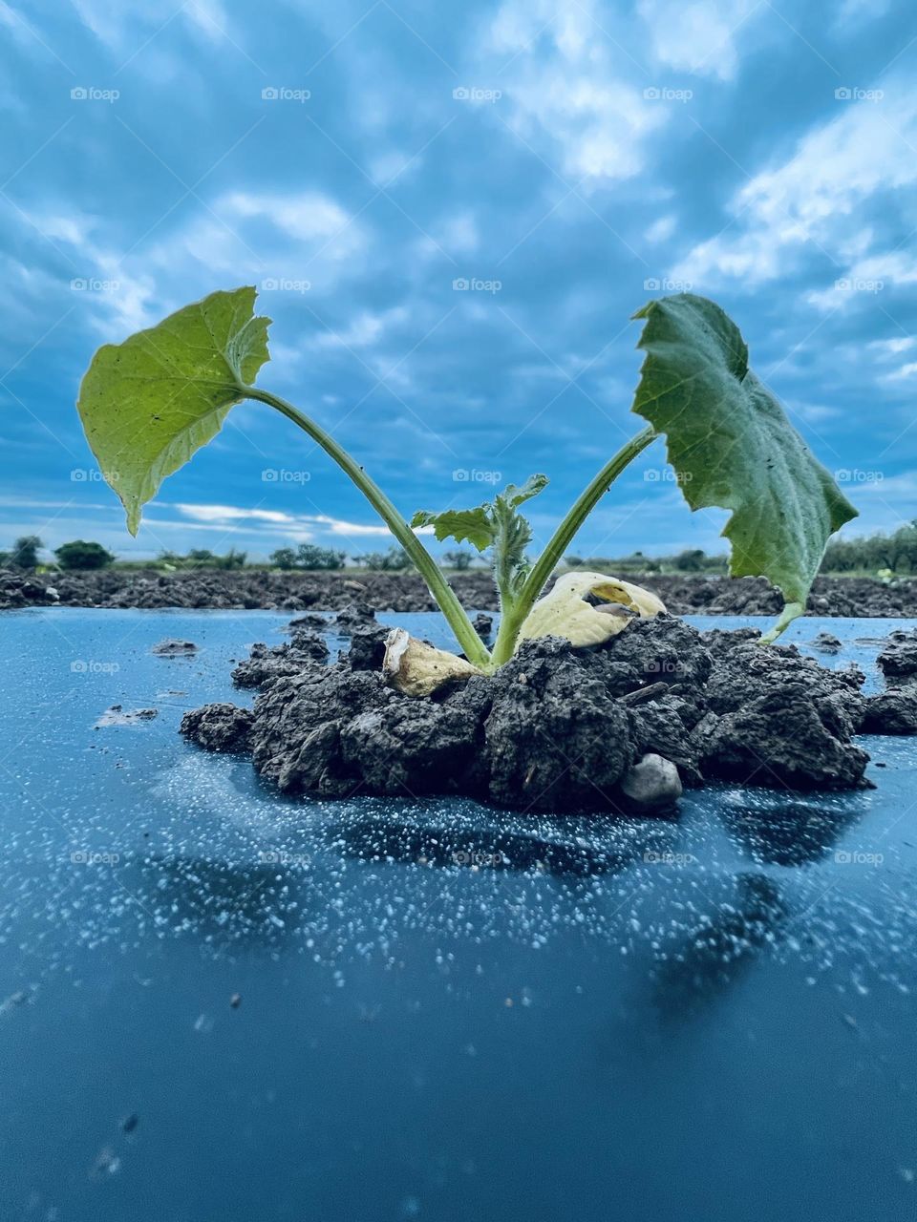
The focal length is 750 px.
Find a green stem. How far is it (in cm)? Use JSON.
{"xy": [392, 523], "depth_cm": 21.1}
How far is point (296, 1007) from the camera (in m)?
0.10
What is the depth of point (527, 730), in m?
0.15
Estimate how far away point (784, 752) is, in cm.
16.2
